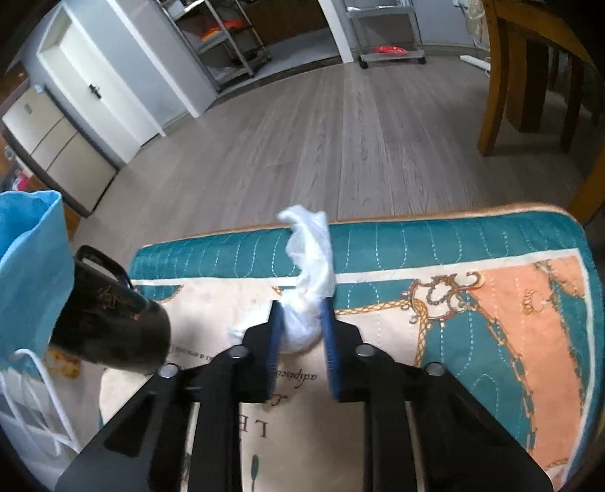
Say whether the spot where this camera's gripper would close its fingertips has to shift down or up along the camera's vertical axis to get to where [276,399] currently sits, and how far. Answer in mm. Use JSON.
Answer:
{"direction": "down", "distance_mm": 59}

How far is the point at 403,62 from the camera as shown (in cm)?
78.8

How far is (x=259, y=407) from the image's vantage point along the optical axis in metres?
0.13

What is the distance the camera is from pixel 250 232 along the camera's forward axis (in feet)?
0.66

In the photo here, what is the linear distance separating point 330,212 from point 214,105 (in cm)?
149.1

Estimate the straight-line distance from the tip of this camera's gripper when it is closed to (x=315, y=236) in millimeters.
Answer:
50

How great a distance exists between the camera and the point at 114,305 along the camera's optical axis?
0.13 meters

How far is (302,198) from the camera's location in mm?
542

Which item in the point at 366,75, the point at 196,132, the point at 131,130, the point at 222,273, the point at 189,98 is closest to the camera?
the point at 222,273

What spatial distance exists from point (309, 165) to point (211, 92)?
5.241ft

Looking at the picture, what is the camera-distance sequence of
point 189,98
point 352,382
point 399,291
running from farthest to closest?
point 189,98
point 399,291
point 352,382

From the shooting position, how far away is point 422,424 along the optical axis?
51mm

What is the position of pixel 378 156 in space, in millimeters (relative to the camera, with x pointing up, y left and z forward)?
(233, -187, 524)

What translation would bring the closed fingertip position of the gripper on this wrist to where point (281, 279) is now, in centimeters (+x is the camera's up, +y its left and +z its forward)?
(1.6, 1.7, 3.6)

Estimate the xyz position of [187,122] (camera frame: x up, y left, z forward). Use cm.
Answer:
(98.2, 89.4, 143.8)

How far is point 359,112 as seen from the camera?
0.66 metres

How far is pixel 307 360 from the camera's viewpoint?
134 millimetres

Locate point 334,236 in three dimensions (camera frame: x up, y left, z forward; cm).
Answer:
(1.0, -2.2, 16.6)

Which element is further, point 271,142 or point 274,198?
point 271,142

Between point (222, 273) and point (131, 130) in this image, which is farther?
point (131, 130)

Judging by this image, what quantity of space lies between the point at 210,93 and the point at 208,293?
196.2 centimetres

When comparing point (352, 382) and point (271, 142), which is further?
point (271, 142)

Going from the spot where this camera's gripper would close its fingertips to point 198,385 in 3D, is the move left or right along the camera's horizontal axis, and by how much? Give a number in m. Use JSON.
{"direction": "left", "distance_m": 0.037}

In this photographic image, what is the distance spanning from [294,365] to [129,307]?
0.464ft

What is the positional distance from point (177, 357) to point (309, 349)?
0.404 ft

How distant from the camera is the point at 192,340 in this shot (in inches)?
6.70

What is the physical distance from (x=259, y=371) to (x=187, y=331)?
136 millimetres
